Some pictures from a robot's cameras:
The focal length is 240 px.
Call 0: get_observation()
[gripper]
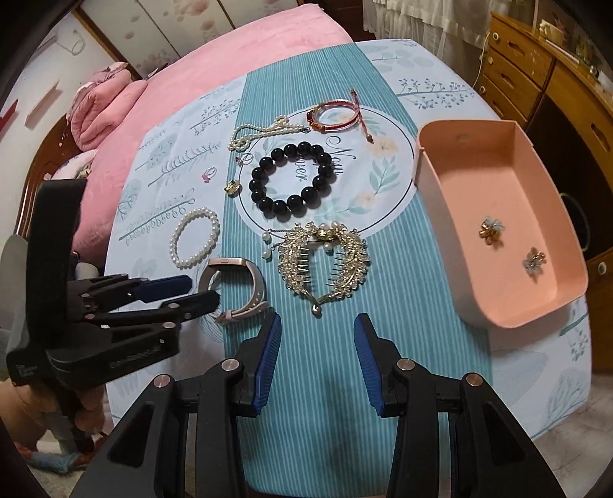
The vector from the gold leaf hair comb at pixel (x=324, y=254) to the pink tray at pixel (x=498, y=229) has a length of 15.6 centimetres.
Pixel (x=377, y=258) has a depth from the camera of 19.0 centimetres.
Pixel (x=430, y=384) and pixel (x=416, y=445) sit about 2.6 centimetres from each other.
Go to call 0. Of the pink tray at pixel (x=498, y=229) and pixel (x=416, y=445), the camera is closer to pixel (x=416, y=445).
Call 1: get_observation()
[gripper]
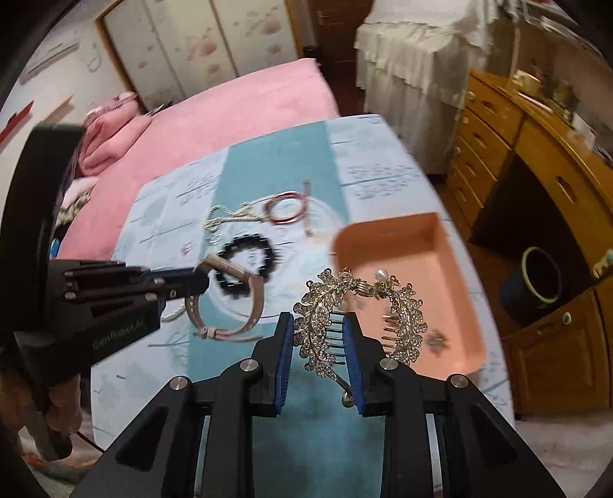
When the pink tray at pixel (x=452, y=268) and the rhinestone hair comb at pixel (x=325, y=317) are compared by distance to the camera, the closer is the rhinestone hair comb.
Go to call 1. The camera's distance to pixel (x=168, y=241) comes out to 36.9 centimetres.
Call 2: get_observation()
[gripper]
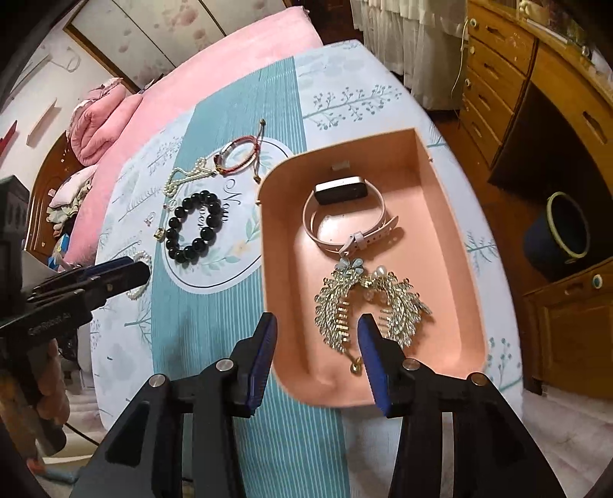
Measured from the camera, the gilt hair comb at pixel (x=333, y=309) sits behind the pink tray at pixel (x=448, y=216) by 2.8 centimetres.
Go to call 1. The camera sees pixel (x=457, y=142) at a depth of 84.6 centimetres.
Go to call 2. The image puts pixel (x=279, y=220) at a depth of 19.1 centimetres.
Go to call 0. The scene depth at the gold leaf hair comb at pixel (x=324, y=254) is 20.3 centimetres.
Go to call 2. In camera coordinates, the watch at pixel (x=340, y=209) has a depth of 19.9 centimetres.
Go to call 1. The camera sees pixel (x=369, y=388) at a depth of 7.2 centimetres.
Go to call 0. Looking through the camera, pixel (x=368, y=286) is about 18.6 centimetres away.
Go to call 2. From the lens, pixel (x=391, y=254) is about 17.7 centimetres away.
